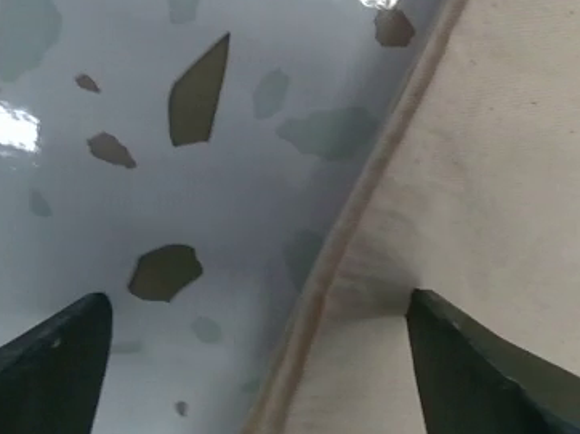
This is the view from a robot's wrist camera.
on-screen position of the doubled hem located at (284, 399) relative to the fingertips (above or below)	below
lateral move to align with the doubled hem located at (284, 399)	right: 0.5 centimetres
